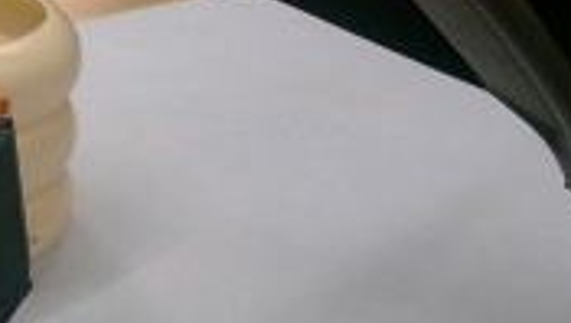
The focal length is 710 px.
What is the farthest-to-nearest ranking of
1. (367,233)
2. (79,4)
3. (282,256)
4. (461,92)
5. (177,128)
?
(79,4)
(461,92)
(177,128)
(367,233)
(282,256)

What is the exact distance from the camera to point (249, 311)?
11.49 inches

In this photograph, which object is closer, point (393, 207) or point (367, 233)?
point (367, 233)

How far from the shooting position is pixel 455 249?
0.358m

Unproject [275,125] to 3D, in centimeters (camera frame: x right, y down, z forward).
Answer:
(-0.6, -2.2, 43.3)

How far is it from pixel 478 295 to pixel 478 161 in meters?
0.130

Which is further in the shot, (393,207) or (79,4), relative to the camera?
(79,4)

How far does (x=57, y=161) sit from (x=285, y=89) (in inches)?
8.99

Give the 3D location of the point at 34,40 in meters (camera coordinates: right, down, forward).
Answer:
(-0.088, -0.043, 0.244)

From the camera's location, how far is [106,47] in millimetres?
484

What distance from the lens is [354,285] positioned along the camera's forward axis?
318mm

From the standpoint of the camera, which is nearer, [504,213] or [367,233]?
[367,233]

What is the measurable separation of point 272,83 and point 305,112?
0.140 feet

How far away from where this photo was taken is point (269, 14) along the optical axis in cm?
59.3

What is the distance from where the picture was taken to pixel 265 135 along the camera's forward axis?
1.380ft

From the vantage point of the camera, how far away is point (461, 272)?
343 mm

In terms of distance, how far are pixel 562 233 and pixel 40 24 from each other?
11.25 inches

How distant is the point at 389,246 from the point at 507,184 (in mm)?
112

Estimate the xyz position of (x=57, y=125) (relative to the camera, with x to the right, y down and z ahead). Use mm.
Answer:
(-88, -14, 269)

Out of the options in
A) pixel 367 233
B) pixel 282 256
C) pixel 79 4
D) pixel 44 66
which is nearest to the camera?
pixel 44 66

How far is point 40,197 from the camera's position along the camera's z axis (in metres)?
0.275

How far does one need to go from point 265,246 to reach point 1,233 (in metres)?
0.245

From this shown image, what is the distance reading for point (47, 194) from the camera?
279 millimetres
